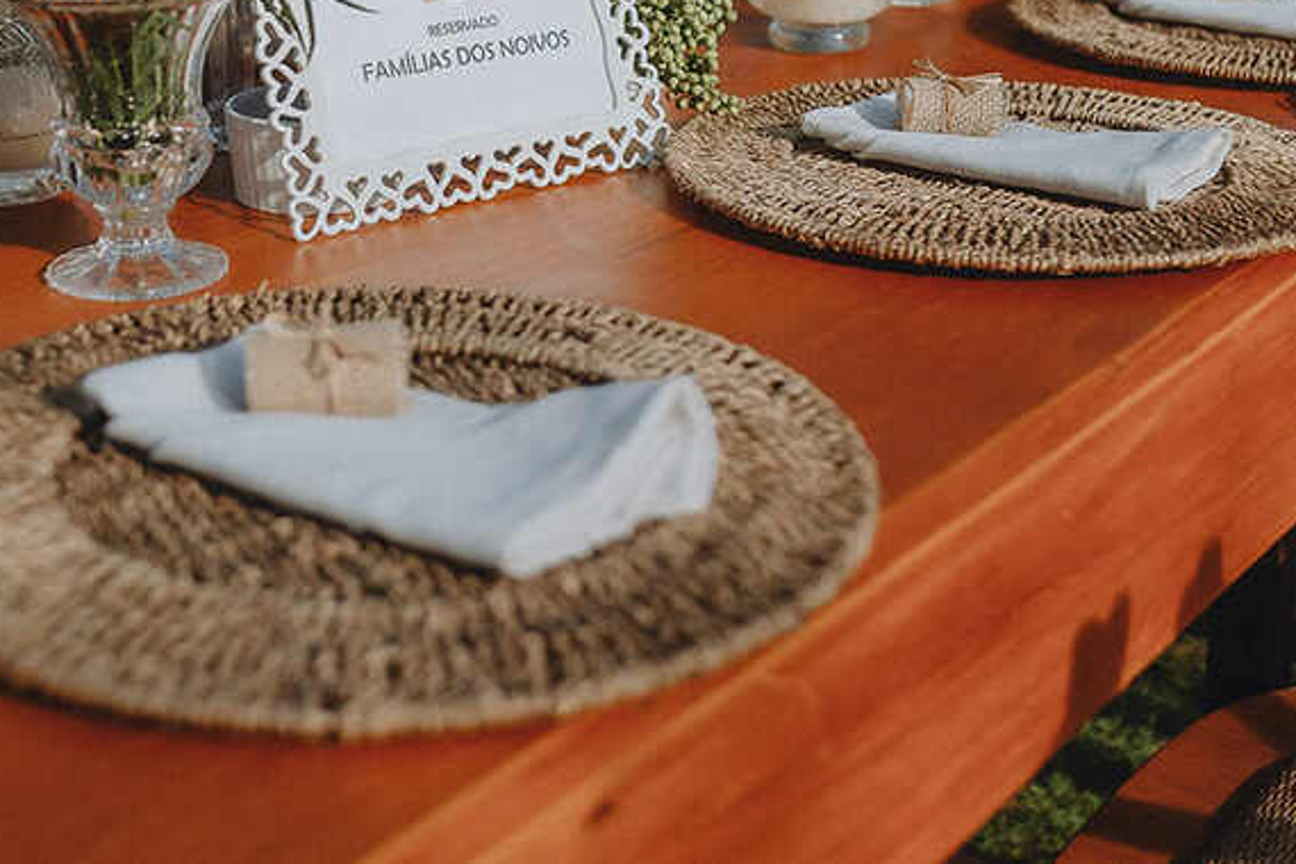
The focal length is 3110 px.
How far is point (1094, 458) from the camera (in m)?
1.229
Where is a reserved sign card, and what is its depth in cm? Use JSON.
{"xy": [455, 23], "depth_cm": 146.7}
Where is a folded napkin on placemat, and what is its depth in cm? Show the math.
Location: (433, 458)
Opposite edges: (112, 424), (712, 485)
Span in pixels = √((712 − 112)² + (485 − 424)²) = 603 px
Actual span ≈ 21.6 cm
Distance from the camera = focal length × actual span / span in pixels = 3110 × 21.6 / 603 = 111.4 cm
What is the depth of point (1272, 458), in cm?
138.3
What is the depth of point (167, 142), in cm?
133.3
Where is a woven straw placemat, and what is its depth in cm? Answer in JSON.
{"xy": [319, 590], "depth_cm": 105.7}
